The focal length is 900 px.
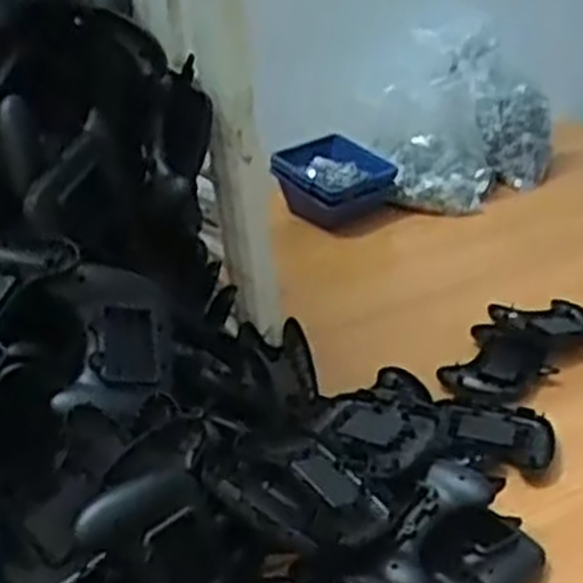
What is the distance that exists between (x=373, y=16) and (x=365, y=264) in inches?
12.33

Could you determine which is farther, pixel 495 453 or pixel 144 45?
pixel 495 453

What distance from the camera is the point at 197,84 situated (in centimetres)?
79.0

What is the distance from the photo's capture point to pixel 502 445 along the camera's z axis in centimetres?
80.7

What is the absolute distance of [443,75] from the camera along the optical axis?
1.227 m

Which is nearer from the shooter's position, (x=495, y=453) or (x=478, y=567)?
(x=478, y=567)

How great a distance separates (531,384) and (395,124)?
1.640 ft

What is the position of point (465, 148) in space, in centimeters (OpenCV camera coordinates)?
(23.9, -19.0, 127.0)

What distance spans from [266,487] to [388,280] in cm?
54.3

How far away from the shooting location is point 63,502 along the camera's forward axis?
588 millimetres

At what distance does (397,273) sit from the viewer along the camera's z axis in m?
1.159

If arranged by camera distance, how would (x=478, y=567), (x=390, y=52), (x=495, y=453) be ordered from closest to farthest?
(x=478, y=567)
(x=495, y=453)
(x=390, y=52)

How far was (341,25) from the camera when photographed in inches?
48.07

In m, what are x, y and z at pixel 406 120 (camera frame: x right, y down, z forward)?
(0.156, -0.223, 1.252)

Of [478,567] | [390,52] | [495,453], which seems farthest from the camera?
[390,52]

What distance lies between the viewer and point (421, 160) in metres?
1.255

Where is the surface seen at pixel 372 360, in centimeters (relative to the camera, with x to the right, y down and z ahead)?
(8.5, 7.4, 94.5)

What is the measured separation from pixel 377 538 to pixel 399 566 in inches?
1.02

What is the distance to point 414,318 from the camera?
104.2cm

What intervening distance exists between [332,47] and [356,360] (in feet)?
1.653

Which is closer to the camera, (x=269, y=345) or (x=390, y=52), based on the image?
(x=269, y=345)

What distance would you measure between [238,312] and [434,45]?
1.864 feet

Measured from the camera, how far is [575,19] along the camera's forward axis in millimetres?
1352
